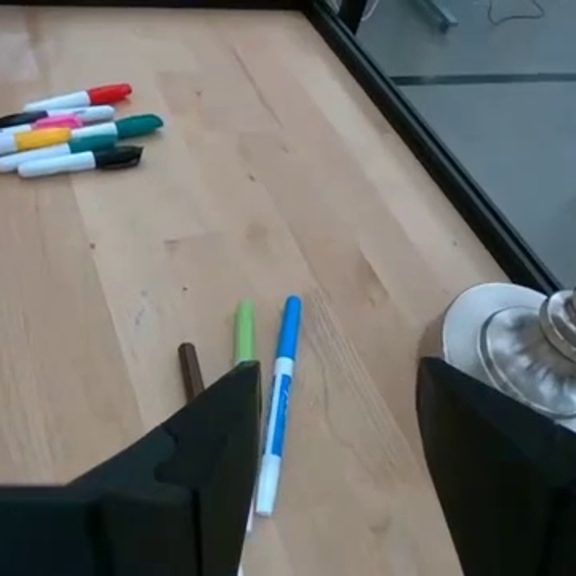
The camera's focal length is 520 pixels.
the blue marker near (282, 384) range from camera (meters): 0.298
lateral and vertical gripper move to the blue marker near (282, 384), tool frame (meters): 0.013 left, 0.100 down
